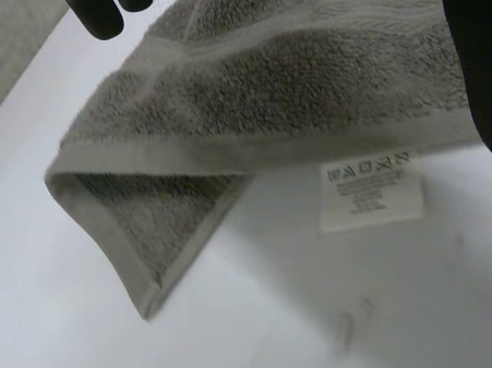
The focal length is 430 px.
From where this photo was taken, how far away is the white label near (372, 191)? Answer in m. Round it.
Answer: 0.18
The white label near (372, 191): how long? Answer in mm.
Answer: 43
